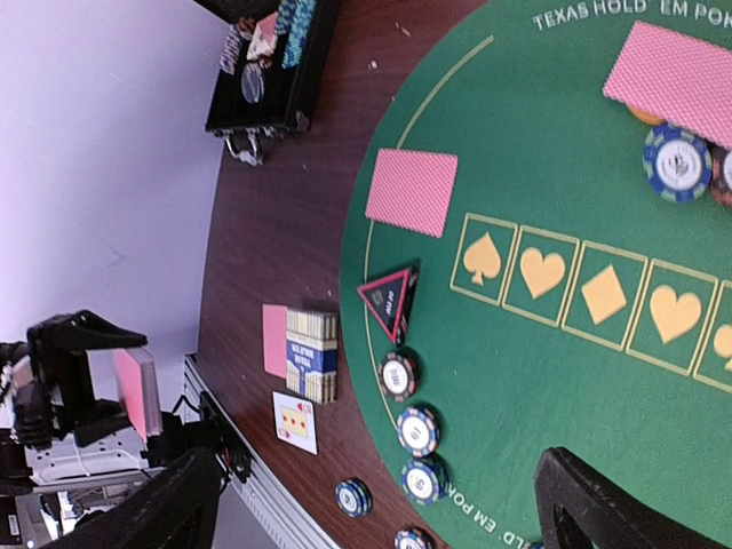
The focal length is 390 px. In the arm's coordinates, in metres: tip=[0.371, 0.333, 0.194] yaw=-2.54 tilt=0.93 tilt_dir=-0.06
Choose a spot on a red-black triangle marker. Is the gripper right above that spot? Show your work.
Red-black triangle marker: at (387, 296)
Spot straight below the gripper: (581, 374)
Offset right in the image: about -0.154 m
Offset up in the image: about 0.056 m
Image right, in the arm's axes = (cos(yaw), sin(yaw)) = (cos(-2.54), sin(-2.54)) = (-0.824, -0.566)
Image up, in the arm's axes = (-sin(yaw), cos(yaw)) = (0.566, -0.824)
Move = offset right * image right + offset up * image up = -0.154 * (-0.824, -0.566) + 0.056 * (0.566, -0.824) = (0.159, 0.041) m
Goal = tip + move = (0.371, 0.333) + (0.159, 0.041) = (0.530, 0.374) m
Length of the move = sqrt(0.159^2 + 0.041^2) = 0.164 m
Lined up (within 0.02 m)? 0.164 >= 0.02, so no
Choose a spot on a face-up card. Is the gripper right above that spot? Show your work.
Face-up card: at (293, 412)
Spot straight below the gripper: (581, 374)
Offset right in the image: about -0.331 m
Offset up in the image: about -0.078 m
Image right, in the arm's axes = (cos(yaw), sin(yaw)) = (cos(-2.54), sin(-2.54)) = (-0.824, -0.566)
Image up, in the arm's axes = (-sin(yaw), cos(yaw)) = (0.566, -0.824)
Move = offset right * image right + offset up * image up = -0.331 * (-0.824, -0.566) + (-0.078) * (0.566, -0.824) = (0.229, 0.252) m
Goal = tip + move = (0.371, 0.333) + (0.229, 0.252) = (0.600, 0.585) m
Length of the move = sqrt(0.229^2 + 0.252^2) = 0.341 m
Lined up (within 0.02 m)? 0.341 >= 0.02, so no
